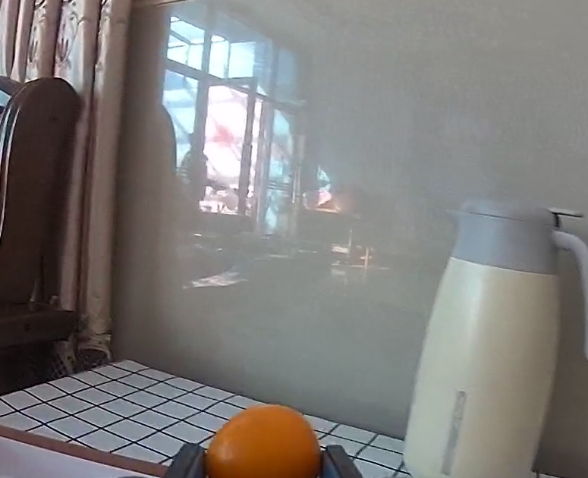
Query: Depth-wise, which is further back, point column 212, row 99 or point column 405, row 213?
Result: point column 212, row 99
Query: What is the depth value of point column 491, row 236 in centimeters? Leave out the unit.
Result: 48.6
Query: Check if point column 418, row 139 is closer to camera than point column 168, row 8. Answer yes or no.
Result: Yes
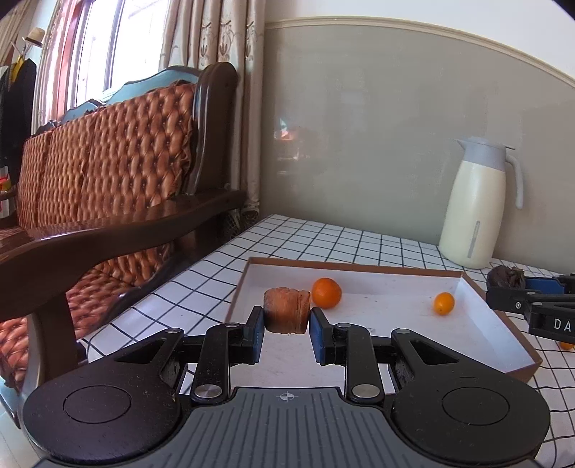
Query: Depth-wise, which is further back, point column 153, row 343 or point column 101, row 75?
Result: point column 101, row 75
Query: What is the depth value of point column 434, row 255 in centimeters? Leave out the unit.
Result: 54.3
Query: Check if point column 188, row 345 is closer to camera than point column 185, row 261. Answer yes or no.
Result: Yes
